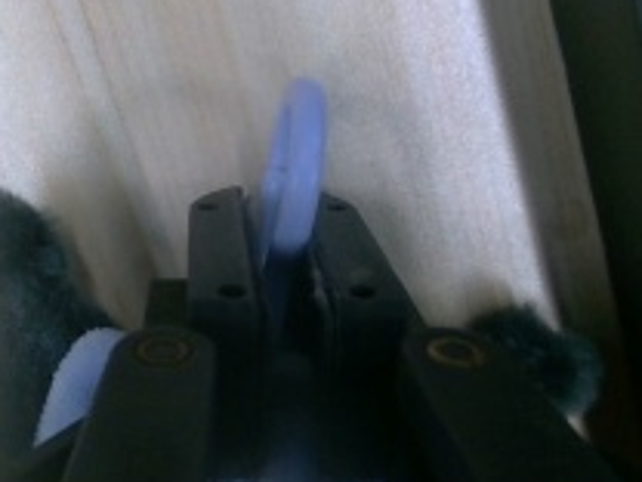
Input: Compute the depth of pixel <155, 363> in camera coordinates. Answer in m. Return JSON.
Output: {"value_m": 0.067}
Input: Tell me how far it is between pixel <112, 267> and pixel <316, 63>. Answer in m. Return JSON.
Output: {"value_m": 0.045}
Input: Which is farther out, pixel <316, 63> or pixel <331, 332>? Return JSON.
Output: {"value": "pixel <316, 63>"}
